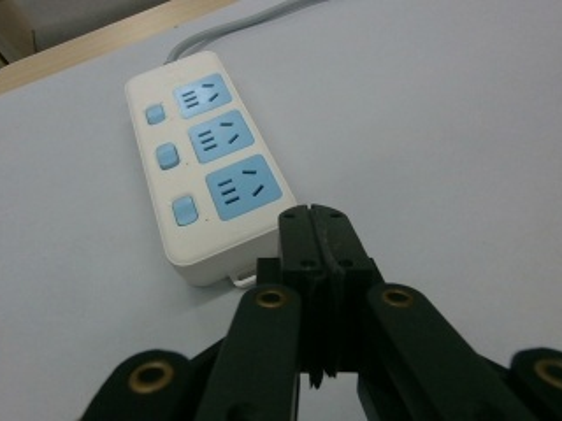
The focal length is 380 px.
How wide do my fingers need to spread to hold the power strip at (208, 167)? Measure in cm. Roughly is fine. I'd say 7 cm.
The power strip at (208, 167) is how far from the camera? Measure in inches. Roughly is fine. Depth: 8 in.
